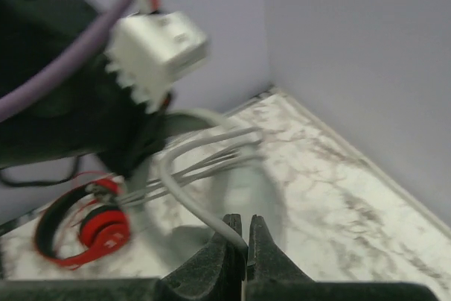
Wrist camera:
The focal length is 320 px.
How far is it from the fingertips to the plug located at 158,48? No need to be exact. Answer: 16 cm
